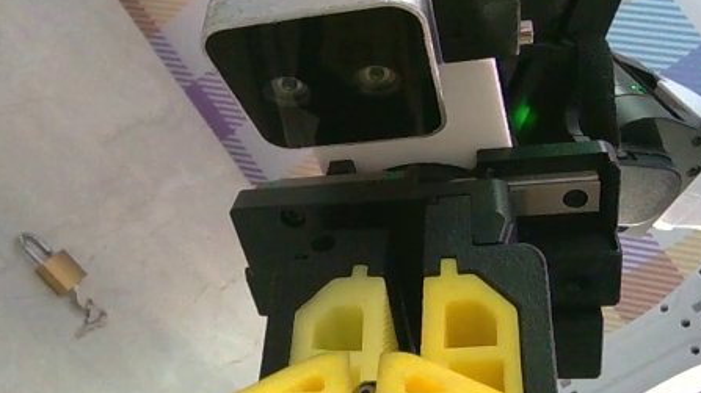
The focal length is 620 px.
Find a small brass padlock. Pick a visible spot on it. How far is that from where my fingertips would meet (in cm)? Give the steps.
Where the fingertips would meet: pixel (366, 389), depth ≈ 9.3 cm
Small brass padlock: pixel (57, 270), depth ≈ 39.7 cm
Forward = object depth − fingertip depth = 39.7 − 9.3 = 30.4 cm
Right of the fingertips ≈ -19.8 cm
Down from the fingertips ≈ 3.8 cm
Total distance = √(forward² + right² + down²) = √(30.4² + (-19.8)² + 3.8²) = 36.5 cm
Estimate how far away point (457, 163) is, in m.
0.165
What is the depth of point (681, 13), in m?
0.697
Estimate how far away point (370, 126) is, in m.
0.132
